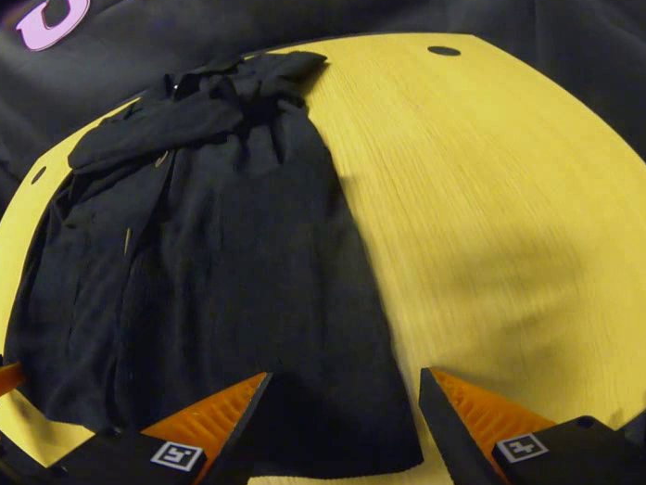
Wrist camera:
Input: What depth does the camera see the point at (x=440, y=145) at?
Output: 23.5 cm.
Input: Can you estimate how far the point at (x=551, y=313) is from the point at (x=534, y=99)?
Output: 32.4 cm.
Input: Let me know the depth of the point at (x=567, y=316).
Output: 13.6 cm.
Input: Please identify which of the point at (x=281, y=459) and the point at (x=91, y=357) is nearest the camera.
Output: The point at (x=281, y=459).
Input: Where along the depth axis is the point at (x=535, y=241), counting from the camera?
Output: 16.9 cm.
